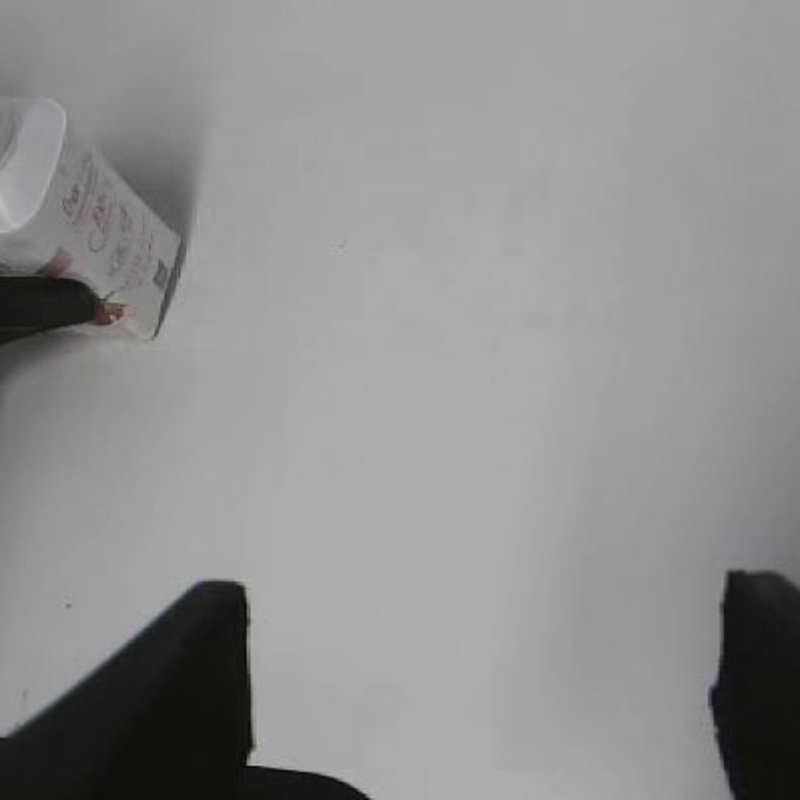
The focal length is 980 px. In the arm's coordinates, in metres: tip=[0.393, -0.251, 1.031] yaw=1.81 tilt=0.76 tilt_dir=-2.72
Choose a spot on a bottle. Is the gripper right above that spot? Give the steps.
Bottle: pixel (43, 199)
Going straight down, the gripper lands at: (592, 730)
Gap right in the picture ≈ -0.186 m
Gap up in the picture ≈ 0.185 m
Picture right, in the arm's axes = (cos(yaw), sin(yaw)) = (cos(1.81), sin(1.81)) = (-0.237, 0.972)
Picture up, in the arm's axes = (-sin(yaw), cos(yaw)) = (-0.972, -0.237)
Move = gap right × picture right + gap up × picture up = -0.186 × (-0.237, 0.972) + 0.185 × (-0.972, -0.237) = (-0.136, -0.225) m
Target = tip + move = (0.393, -0.251) + (-0.136, -0.225) = (0.257, -0.476) m
Length of the move = √((-0.136)² + (-0.225)²) = 0.263 m
Lined up (within 0.02 m)? 0.263 ≥ 0.02, so no
